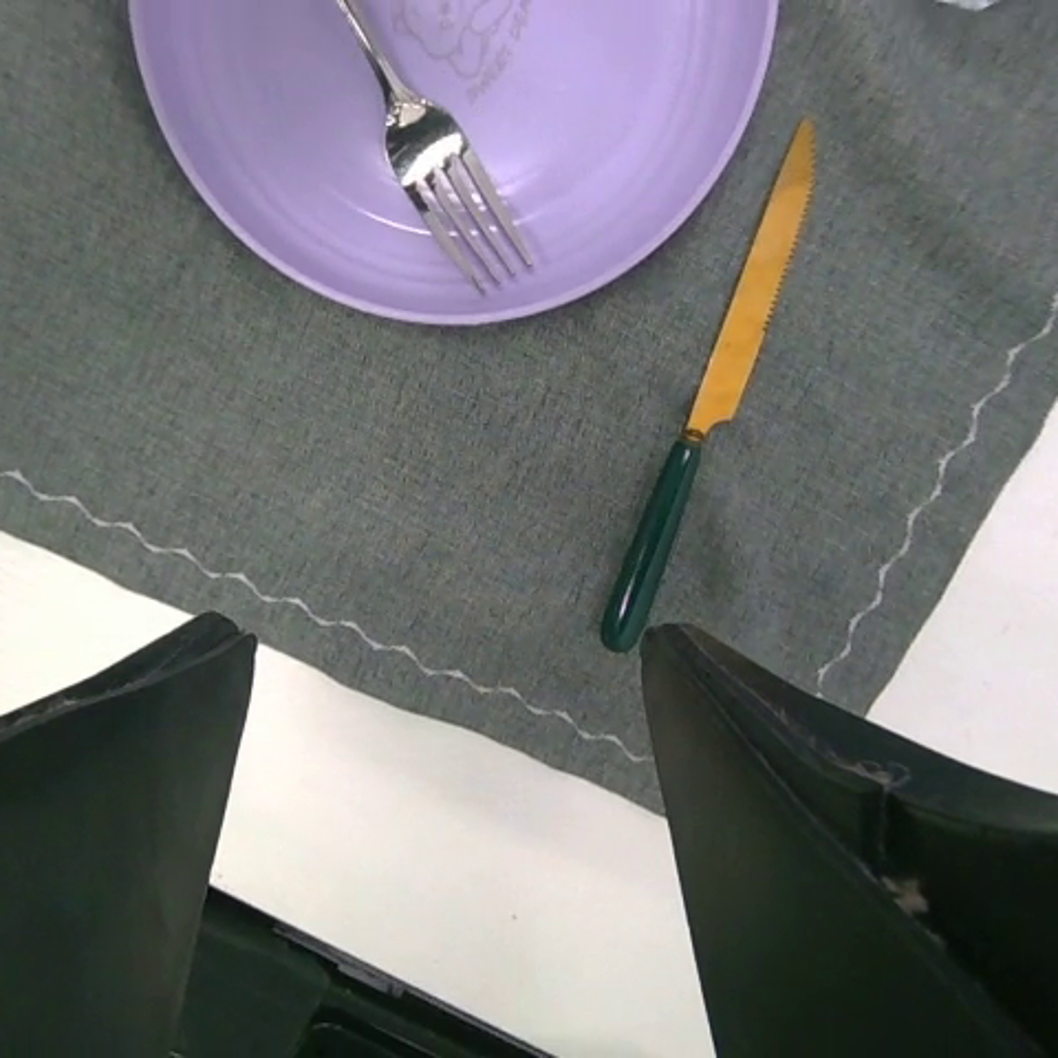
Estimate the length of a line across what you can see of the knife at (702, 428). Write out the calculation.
Actual size ≈ 19.0 cm
Endpoints: (614, 648), (815, 149)
Size in pixels = √((815 − 614)² + (648 − 149)²) = 538 px
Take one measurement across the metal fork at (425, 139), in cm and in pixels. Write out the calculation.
Actual size ≈ 2.5 cm
Endpoints: (390, 160), (454, 122)
Size in pixels = √((454 − 390)² + (160 − 122)²) = 74 px
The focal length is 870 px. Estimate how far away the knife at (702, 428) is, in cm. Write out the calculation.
Distance from the camera = focal length × actual size / size in pixels = 870 × 19.0 / 538 = 30.7 cm
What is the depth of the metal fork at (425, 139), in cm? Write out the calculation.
Distance from the camera = focal length × actual size / size in pixels = 870 × 2.5 / 74 = 29.4 cm
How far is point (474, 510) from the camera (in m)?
0.322
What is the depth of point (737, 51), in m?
0.273
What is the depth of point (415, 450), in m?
0.318
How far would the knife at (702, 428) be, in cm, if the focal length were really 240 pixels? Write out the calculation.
Distance from the camera = focal length × actual size / size in pixels = 240 × 19.0 / 538 = 8.5 cm
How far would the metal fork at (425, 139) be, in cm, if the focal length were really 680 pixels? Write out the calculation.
Distance from the camera = focal length × actual size / size in pixels = 680 × 2.5 / 74 = 23.0 cm
